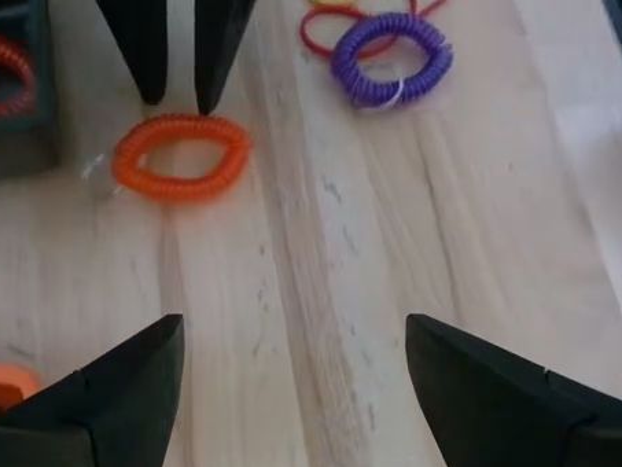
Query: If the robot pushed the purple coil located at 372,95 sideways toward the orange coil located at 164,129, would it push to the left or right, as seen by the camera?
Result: left
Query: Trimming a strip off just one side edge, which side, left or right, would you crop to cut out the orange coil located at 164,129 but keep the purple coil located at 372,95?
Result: left
